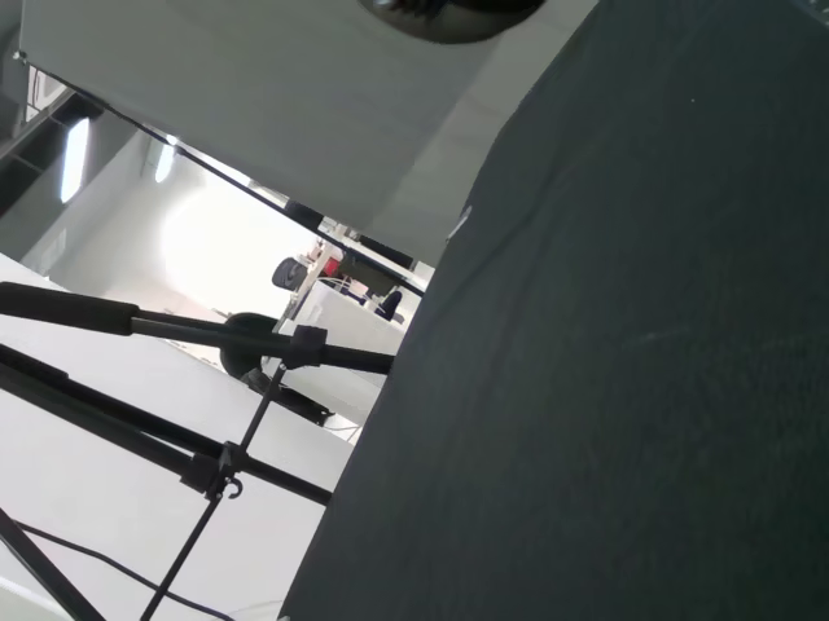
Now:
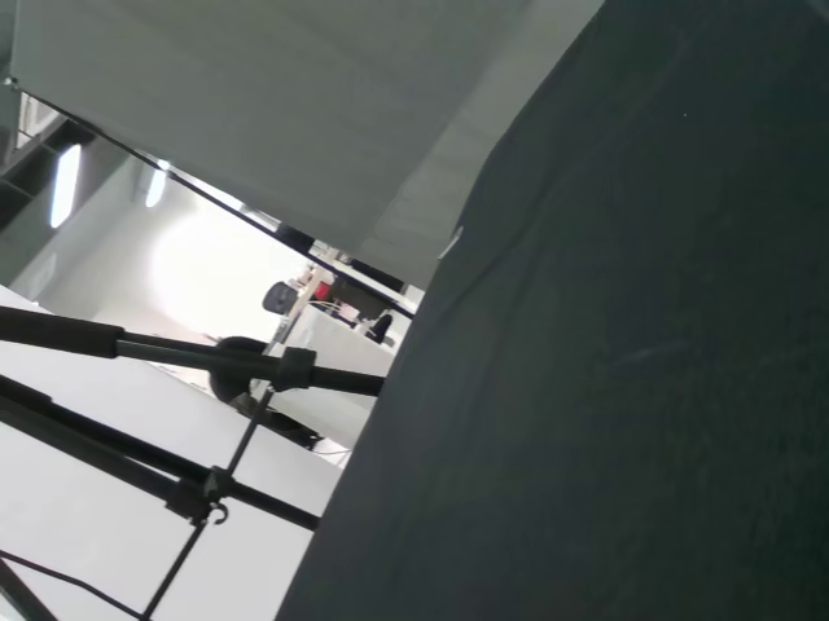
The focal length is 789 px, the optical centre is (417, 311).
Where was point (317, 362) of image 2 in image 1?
[328, 341]
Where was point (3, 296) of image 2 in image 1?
[15, 272]
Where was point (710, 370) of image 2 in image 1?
[713, 355]
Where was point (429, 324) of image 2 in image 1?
[439, 303]
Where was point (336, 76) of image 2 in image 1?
[345, 52]
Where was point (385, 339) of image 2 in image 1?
[394, 316]
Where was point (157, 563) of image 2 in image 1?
[171, 535]
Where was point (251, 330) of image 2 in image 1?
[261, 306]
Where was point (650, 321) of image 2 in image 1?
[656, 306]
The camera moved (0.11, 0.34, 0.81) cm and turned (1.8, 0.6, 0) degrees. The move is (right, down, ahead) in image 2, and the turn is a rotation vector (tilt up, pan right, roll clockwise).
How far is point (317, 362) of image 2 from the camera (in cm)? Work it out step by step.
In image 1: (328, 341)
Lens distortion: small
Corrected for the turn = (328, 341) rotated by (-1.8, -0.6, 0) degrees = (319, 366)
Shift in y = 366 - 362 = 4 px, too small to triangulate
Depth by eye: about 268.0 cm
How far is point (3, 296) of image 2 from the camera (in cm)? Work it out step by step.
In image 1: (15, 272)
Lens distortion: small
Corrected for the turn = (15, 272) rotated by (-1.8, -0.6, 0) degrees = (5, 297)
Shift in x = 5 - 3 = 2 px, too small to triangulate
Depth by eye: about 241.9 cm
